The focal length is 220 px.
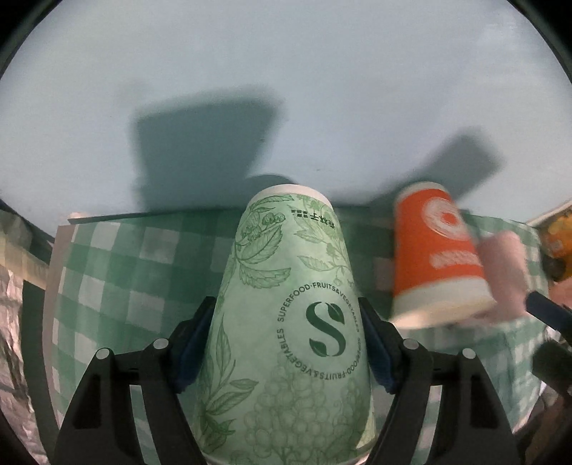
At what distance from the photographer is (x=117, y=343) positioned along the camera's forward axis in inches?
5.80

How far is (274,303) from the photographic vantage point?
0.239 ft

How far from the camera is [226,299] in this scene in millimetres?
83

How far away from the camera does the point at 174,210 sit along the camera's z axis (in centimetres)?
20.4

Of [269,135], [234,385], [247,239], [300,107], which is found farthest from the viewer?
[269,135]

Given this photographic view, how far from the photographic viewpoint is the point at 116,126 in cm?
10.8

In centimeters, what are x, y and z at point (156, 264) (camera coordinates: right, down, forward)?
(-12.1, 2.2, 18.2)

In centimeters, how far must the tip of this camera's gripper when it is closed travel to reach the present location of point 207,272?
8.8

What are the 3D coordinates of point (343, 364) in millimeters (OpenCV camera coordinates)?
(19, 41, 63)

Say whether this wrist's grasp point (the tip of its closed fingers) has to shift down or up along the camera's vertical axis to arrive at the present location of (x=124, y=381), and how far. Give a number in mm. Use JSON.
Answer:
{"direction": "down", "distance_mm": 18}

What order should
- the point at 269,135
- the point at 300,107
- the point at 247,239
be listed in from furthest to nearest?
the point at 269,135 → the point at 300,107 → the point at 247,239

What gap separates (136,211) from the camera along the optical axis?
0.200m

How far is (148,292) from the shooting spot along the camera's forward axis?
0.171 m

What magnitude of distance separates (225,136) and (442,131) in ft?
0.554

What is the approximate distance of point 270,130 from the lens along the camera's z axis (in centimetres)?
13.8

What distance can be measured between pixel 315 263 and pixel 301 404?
2.07 inches

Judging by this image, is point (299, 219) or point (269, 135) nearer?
point (299, 219)

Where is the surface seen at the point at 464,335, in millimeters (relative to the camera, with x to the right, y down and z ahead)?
(212, 112, 178)

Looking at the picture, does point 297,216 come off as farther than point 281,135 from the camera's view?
No

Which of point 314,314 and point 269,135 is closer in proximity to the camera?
point 314,314

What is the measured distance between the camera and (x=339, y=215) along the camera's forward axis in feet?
0.718

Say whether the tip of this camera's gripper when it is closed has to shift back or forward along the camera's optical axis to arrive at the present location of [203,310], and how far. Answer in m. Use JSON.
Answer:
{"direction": "back", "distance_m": 0.042}

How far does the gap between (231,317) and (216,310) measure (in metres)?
0.014

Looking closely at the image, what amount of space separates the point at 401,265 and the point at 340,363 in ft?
0.386

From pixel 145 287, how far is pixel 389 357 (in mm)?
200

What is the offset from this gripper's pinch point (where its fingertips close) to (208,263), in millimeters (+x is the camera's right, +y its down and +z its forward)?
(-68, -15, 58)

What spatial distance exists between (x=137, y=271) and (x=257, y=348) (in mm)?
175
